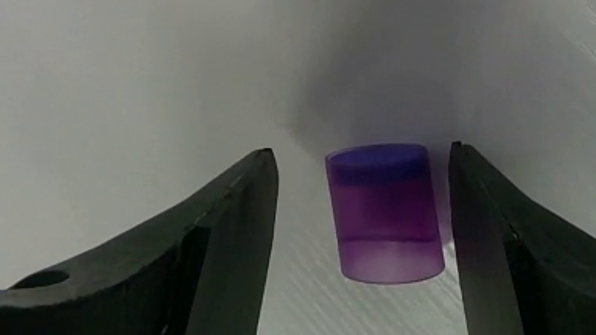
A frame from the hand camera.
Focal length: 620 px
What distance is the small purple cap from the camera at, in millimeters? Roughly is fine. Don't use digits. One hundred forty-one millimetres.
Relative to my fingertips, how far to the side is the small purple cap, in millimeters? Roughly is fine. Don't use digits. Five millimetres to the right.
